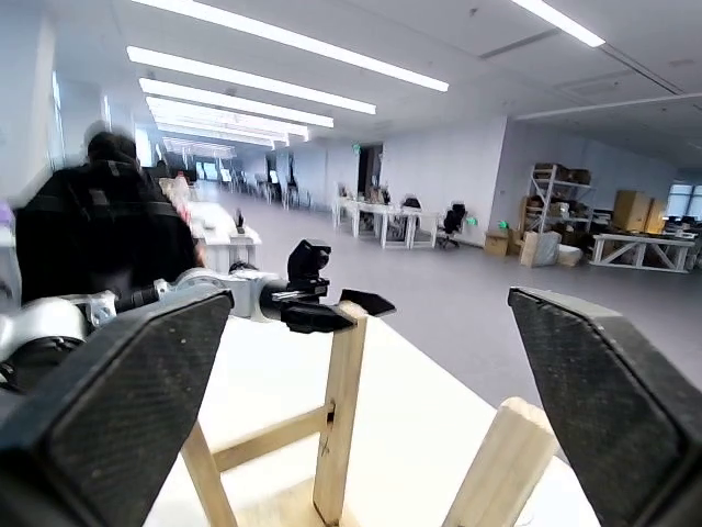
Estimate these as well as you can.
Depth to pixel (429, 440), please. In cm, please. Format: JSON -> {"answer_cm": 51.5}
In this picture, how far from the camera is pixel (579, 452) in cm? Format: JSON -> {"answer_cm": 6.9}
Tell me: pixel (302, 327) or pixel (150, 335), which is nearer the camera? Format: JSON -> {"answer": "pixel (150, 335)"}
